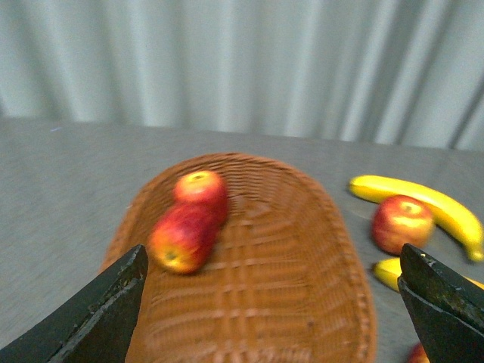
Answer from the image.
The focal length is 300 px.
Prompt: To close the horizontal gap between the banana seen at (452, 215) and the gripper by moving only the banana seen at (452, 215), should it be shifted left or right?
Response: left

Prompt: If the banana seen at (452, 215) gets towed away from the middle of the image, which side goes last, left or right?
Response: left

